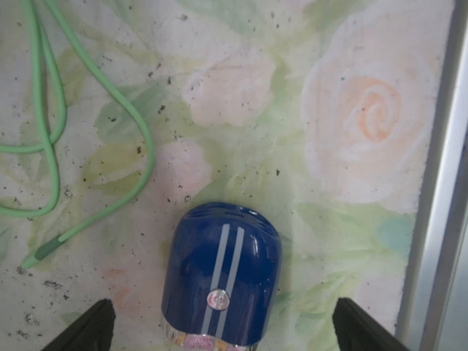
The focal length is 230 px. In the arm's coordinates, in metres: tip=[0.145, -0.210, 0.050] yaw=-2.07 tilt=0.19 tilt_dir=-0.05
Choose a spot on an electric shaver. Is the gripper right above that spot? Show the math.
Electric shaver: at (222, 269)
Spot straight below the gripper: (228, 300)
Offset right in the image ≈ -0.003 m
Offset up in the image ≈ 0.014 m
Image right, in the arm's axes = (cos(yaw), sin(yaw)) = (cos(-2.07), sin(-2.07)) = (-0.479, -0.878)
Image up, in the arm's axes = (-sin(yaw), cos(yaw)) = (0.878, -0.479)
Move = offset right × image right + offset up × image up = -0.003 × (-0.479, -0.878) + 0.014 × (0.878, -0.479) = (0.014, -0.004) m
Goal = tip + move = (0.145, -0.210) + (0.014, -0.004) = (0.159, -0.214) m
Distance to move = √(0.014² + (-0.004)²) = 0.015 m
Lined up (within 0.02 m)? 0.015 < 0.02, so yes
